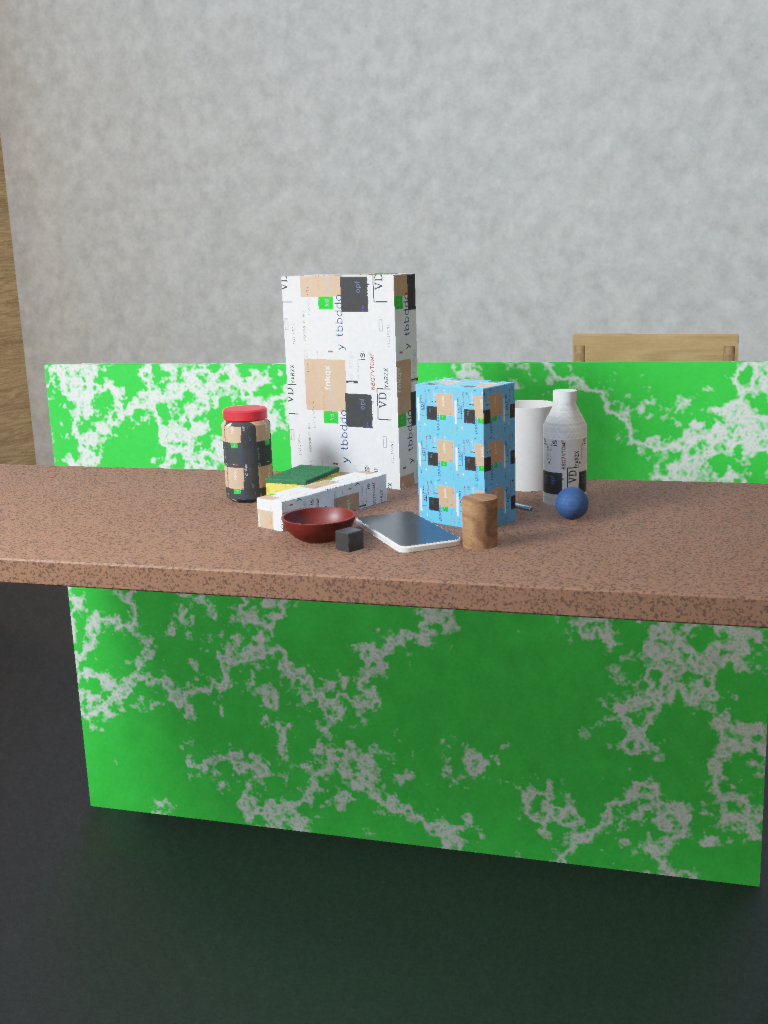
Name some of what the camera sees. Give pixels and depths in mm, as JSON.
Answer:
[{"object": "jar", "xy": [246, 452], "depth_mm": 1503}, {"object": "cube", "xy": [349, 539], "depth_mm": 1263}]

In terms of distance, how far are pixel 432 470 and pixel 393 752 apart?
2.938 ft

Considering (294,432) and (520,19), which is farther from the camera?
(520,19)

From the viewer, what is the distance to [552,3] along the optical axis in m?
4.102

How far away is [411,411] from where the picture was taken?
5.166 ft

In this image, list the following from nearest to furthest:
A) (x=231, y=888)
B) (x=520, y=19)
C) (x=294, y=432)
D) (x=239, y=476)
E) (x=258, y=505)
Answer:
(x=258, y=505)
(x=239, y=476)
(x=294, y=432)
(x=231, y=888)
(x=520, y=19)

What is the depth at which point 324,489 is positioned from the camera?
1.416 meters

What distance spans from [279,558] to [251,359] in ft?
12.416

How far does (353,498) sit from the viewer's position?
145.4 centimetres

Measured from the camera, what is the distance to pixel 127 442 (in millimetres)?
2117

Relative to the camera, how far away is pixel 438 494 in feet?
4.488

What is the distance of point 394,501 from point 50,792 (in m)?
1.303

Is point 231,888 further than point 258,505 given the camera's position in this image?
Yes

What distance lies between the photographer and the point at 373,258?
460.6 centimetres

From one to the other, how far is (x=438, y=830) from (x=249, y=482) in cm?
92.3

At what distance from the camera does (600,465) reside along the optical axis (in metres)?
1.875

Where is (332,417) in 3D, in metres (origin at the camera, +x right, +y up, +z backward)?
(-0.073, 0.133, -1.605)

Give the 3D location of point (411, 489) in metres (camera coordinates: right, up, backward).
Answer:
(0.038, 0.031, -1.571)
